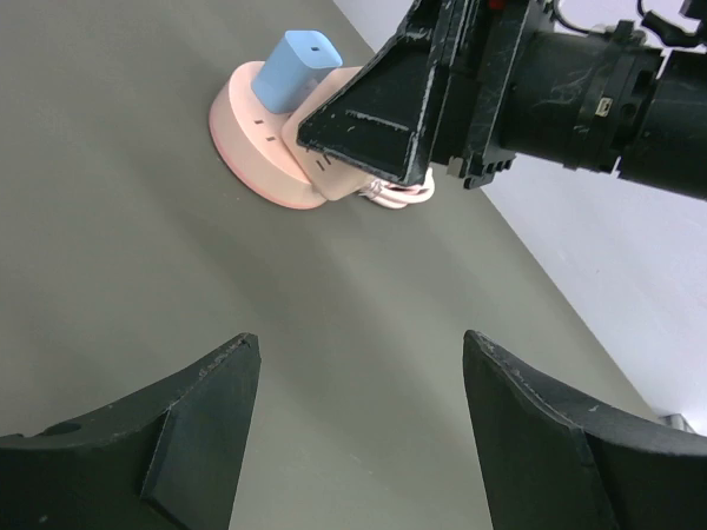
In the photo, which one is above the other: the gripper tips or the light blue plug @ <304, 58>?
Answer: The light blue plug @ <304, 58> appears above the gripper tips in the photo.
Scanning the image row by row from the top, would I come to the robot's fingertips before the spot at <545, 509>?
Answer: Yes.
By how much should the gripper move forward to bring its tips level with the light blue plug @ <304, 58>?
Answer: Approximately 0.189 m.
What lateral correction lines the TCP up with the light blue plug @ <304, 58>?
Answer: I'd say 0.033 m left.
